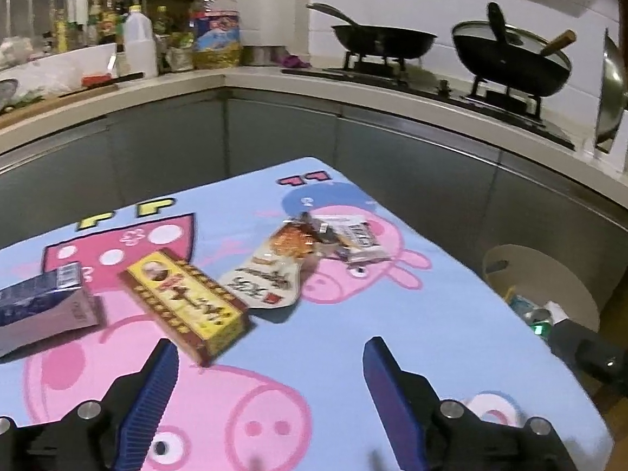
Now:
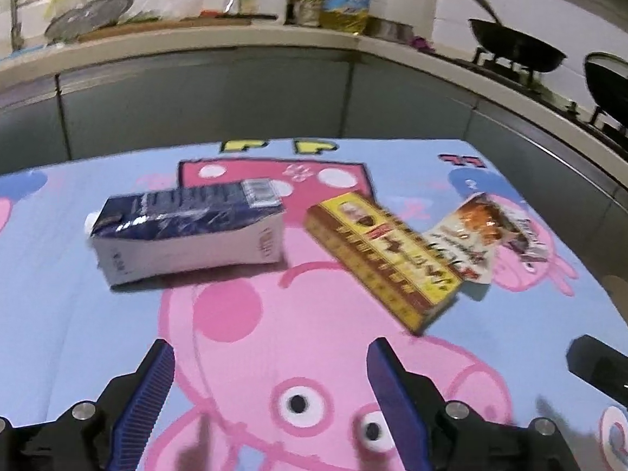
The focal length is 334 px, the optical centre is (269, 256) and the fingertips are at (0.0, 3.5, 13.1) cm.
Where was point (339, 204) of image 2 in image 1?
[143, 265]
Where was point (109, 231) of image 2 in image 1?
out of view
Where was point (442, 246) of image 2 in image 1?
[246, 279]
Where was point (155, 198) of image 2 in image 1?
[4, 294]
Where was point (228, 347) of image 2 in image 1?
[64, 392]
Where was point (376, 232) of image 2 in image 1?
[167, 284]
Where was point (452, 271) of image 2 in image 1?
[233, 305]
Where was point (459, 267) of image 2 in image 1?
[261, 295]
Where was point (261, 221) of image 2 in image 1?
[67, 299]
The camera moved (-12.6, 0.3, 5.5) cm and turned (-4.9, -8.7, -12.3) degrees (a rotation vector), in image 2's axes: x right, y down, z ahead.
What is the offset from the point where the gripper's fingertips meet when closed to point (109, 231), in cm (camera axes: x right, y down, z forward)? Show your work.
Match in image 1: out of view, so can't triangulate
Estimated depth ≈ 18.5 cm
Right of the camera ≈ -9.7 cm
Down from the camera ≈ -1.6 cm
From the fingertips = (right, down, depth) − fingertips = (-9.7, -1.6, 18.5) − (0.0, 3.5, 13.1) = (-9.7, -5.1, 5.4) cm
Between the fingers? no
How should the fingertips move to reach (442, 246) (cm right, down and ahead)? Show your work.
Match in image 1: (246, 279)
Lens distortion: too large to triangulate
Estimated depth ≈ 26.3 cm
Right of the camera ≈ 15.1 cm
Down from the camera ≈ -0.9 cm
From the fingertips = (right, down, depth) − fingertips = (15.1, -0.9, 26.3) − (0.0, 3.5, 13.1) = (15.1, -4.4, 13.2) cm
Between the fingers? no
